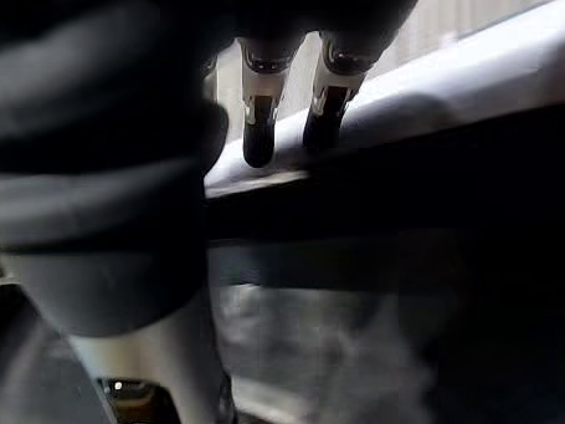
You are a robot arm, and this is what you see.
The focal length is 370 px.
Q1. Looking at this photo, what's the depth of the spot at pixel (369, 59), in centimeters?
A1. roughly 10.9 cm

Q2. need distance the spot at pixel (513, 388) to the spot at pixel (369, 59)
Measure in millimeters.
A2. roughly 113 mm

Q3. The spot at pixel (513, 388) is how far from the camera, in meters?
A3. roughly 0.129 m

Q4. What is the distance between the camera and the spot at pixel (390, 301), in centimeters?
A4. roughly 14.8 cm

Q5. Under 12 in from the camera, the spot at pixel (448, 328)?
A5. yes

